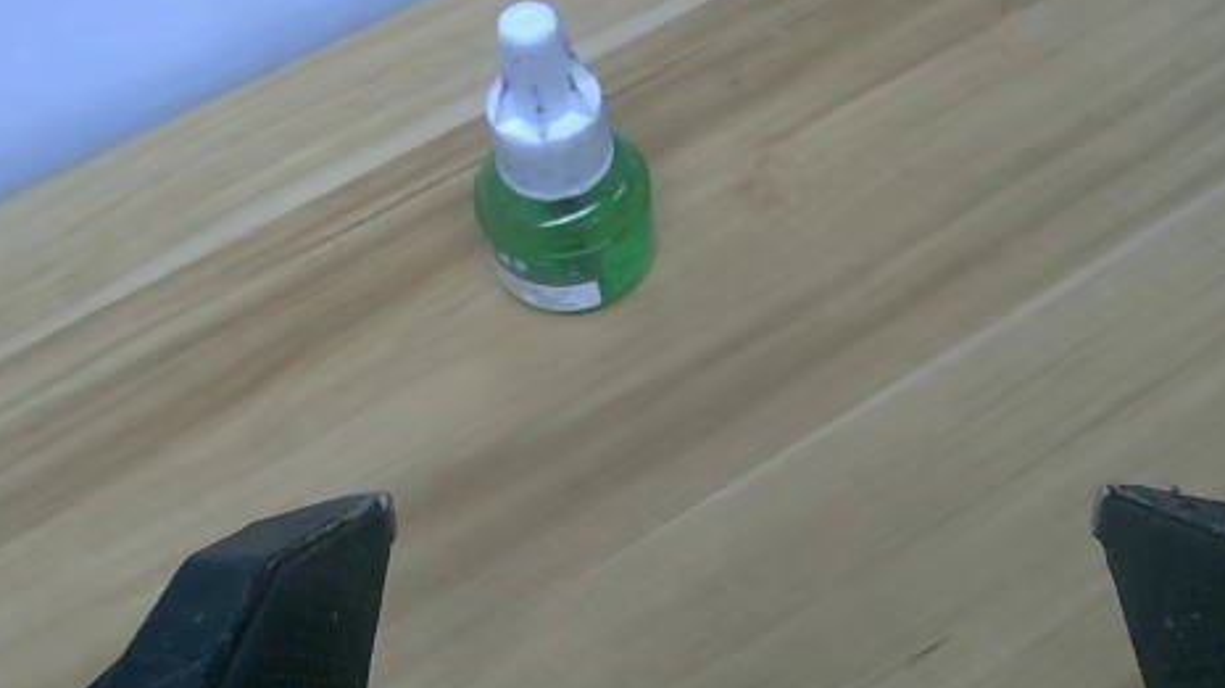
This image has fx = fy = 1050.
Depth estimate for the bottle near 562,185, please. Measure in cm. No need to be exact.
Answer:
Approximately 25 cm.
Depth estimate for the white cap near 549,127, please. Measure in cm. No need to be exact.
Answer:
Approximately 24 cm.
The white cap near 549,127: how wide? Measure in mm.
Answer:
Approximately 26 mm.
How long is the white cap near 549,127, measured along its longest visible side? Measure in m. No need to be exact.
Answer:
Approximately 0.05 m.
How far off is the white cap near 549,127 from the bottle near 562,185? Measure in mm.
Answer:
Approximately 17 mm.
